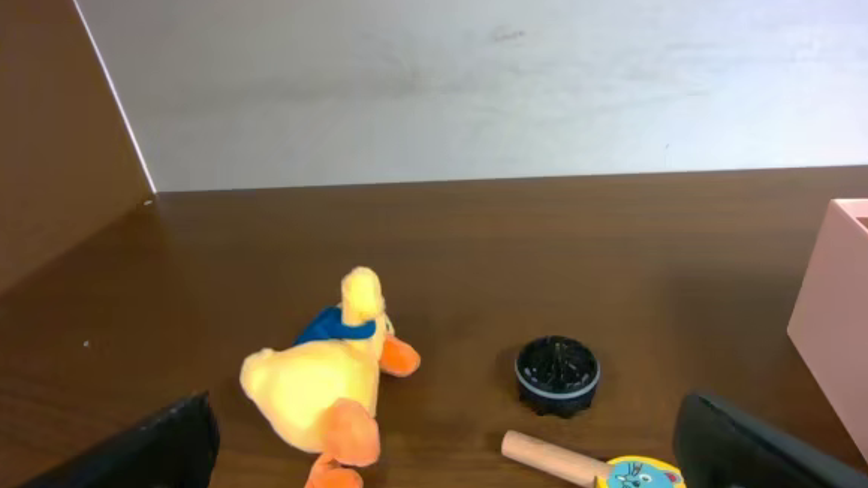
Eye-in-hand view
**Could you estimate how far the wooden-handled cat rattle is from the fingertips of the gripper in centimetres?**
19.0 cm

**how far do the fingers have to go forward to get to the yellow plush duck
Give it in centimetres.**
13.6 cm

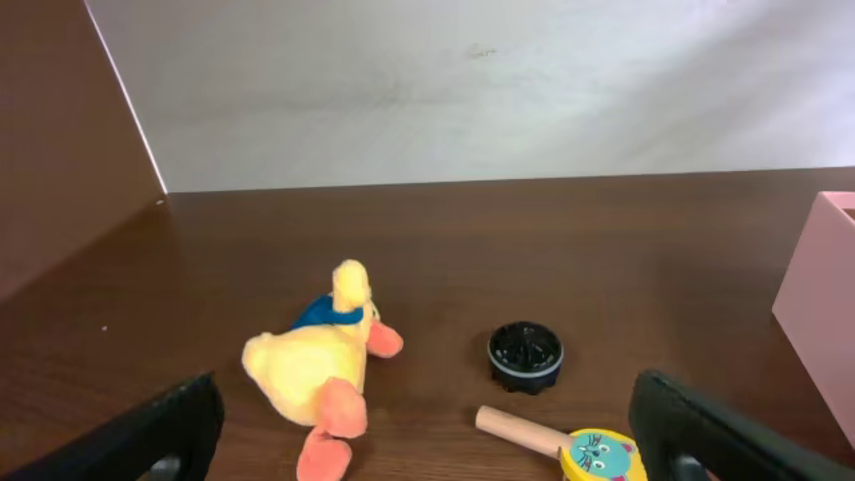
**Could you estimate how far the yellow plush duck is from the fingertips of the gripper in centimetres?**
19.2 cm

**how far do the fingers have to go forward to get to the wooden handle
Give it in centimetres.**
10.7 cm

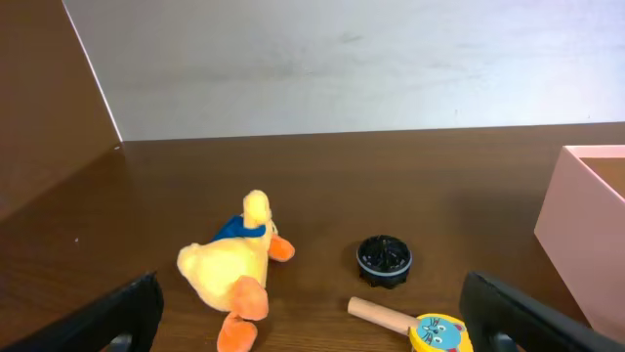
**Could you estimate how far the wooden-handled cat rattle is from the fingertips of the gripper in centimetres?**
19.0 cm

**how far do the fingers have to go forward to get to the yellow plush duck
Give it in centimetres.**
13.6 cm

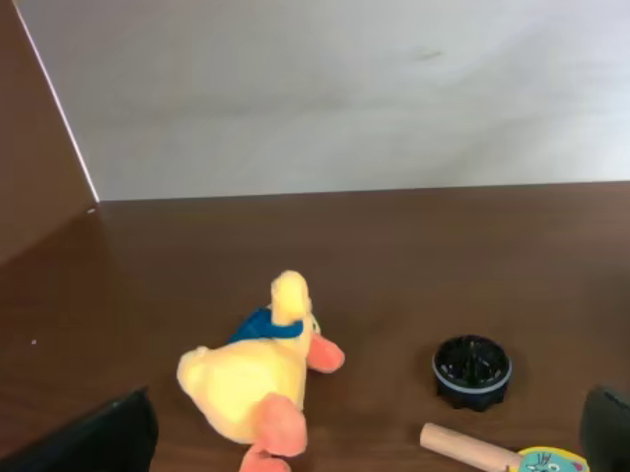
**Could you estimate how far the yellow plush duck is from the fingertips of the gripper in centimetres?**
19.3 cm

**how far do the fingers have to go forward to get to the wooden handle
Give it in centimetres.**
12.1 cm

